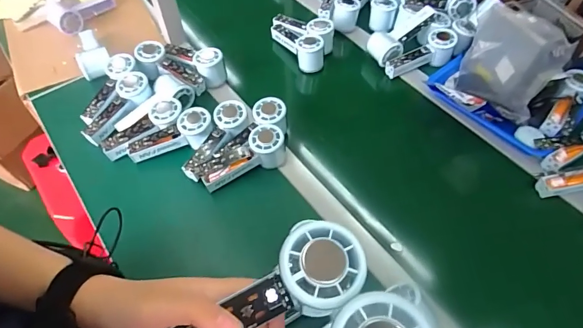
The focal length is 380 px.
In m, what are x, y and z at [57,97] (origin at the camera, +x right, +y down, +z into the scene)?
(-0.472, -0.134, 0.773)

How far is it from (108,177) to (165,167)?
0.109 meters

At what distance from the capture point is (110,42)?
0.888 metres

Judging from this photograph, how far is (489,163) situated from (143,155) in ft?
2.116

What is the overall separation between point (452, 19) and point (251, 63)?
123.5 centimetres

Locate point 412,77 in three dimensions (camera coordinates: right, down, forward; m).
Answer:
(0.252, -0.180, 0.800)

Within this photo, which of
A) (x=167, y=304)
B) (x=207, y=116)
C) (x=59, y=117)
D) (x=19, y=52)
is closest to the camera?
(x=167, y=304)

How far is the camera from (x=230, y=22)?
1.802m

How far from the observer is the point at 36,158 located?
2.909 feet

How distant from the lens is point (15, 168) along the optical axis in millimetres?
1308

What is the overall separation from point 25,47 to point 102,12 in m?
0.187

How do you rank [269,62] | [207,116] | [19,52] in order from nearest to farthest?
[207,116]
[19,52]
[269,62]

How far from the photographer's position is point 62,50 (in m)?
0.835

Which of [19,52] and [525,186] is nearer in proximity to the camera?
[525,186]

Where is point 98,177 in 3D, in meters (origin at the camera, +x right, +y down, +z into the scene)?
(-0.365, 0.026, 0.724)

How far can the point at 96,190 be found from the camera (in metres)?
0.717

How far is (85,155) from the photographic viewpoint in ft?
2.419

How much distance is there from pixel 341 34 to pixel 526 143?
44.3 centimetres

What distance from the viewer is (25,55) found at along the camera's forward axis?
33.66 inches

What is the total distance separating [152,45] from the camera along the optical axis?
759mm

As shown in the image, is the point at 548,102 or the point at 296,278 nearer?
the point at 296,278

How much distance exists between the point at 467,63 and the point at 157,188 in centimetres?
64.4

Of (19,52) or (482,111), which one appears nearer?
(482,111)
